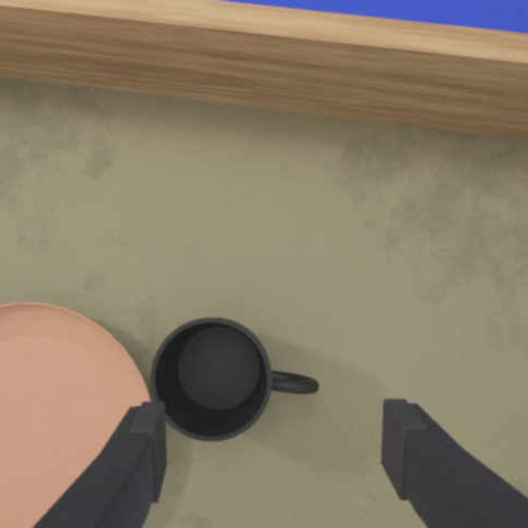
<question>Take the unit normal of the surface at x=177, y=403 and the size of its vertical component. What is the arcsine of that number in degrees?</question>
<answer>5 degrees</answer>
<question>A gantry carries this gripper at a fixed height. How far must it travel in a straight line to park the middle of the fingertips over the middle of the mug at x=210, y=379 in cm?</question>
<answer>4.5cm</answer>
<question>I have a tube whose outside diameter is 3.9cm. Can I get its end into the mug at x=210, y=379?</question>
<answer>yes</answer>
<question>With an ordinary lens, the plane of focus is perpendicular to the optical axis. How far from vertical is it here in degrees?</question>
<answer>85 degrees</answer>
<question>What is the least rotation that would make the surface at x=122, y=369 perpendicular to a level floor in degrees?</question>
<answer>67 degrees</answer>
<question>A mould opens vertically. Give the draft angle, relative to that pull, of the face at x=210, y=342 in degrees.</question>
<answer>90 degrees</answer>
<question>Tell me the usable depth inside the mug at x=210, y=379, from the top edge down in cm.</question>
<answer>6.8cm</answer>
